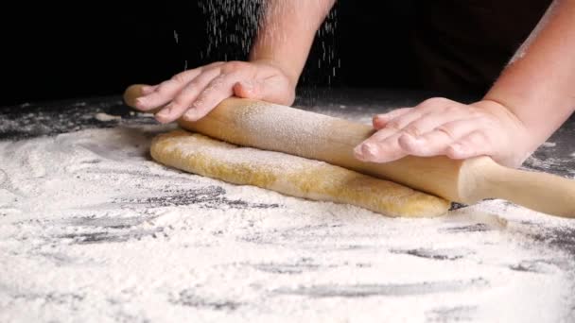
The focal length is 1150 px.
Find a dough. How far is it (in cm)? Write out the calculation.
Pixel: (292, 176)
Opposite edges: (153, 144), (445, 210)
Span in the image = sqrt((445 - 153)^2 + (210 - 144)^2) = 299 px
Real span: about 29.0 cm
Depth = focal length * real span / span in the image = 1150 * 29.0 / 299 = 111.5 cm
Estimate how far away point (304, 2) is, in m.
1.405
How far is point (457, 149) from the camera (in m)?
1.032
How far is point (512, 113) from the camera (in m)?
1.105
